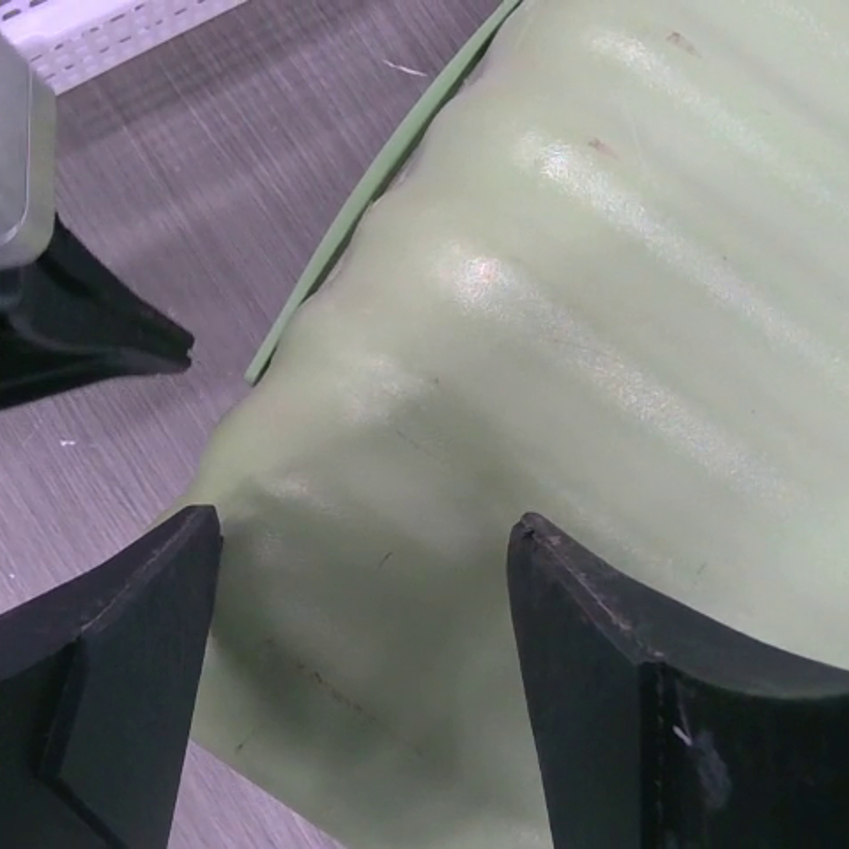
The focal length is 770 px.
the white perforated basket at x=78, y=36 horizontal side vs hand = Left.
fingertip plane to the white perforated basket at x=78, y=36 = 27 cm.
